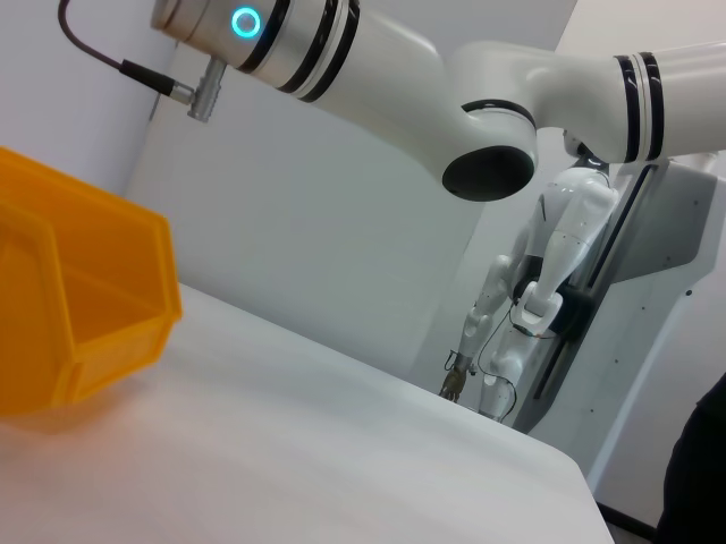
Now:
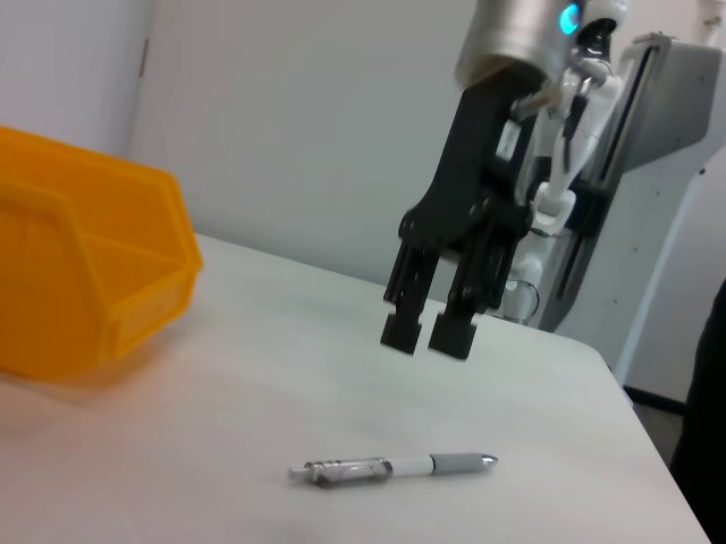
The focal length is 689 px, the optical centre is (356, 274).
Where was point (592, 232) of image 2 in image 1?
[575, 338]
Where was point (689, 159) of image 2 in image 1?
[676, 278]
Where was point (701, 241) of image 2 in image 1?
[681, 362]
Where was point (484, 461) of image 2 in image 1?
out of view
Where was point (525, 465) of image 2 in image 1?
out of view
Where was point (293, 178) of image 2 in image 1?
[287, 241]
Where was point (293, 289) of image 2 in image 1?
[271, 354]
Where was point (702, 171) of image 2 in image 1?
[689, 293]
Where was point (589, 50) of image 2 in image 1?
[589, 160]
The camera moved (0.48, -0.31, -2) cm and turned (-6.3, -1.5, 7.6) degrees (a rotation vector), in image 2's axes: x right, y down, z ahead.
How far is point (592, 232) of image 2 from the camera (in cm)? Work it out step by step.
Same point in image 1: (575, 338)
Lens distortion: small
With the camera's turn undone = (575, 338) rotated by (6.3, 1.5, -7.6) degrees = (596, 232)
Parallax in x = 596 - 592 = 4 px, too small to triangulate
Depth by eye ≈ 200.4 cm
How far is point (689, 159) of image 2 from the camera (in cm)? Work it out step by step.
Same point in image 1: (676, 278)
Lens distortion: small
With the camera's turn undone = (676, 278) rotated by (6.3, 1.5, -7.6) degrees = (694, 157)
Parallax in x = 694 - 689 = 5 px, too small to triangulate
Depth by eye ≈ 184.3 cm
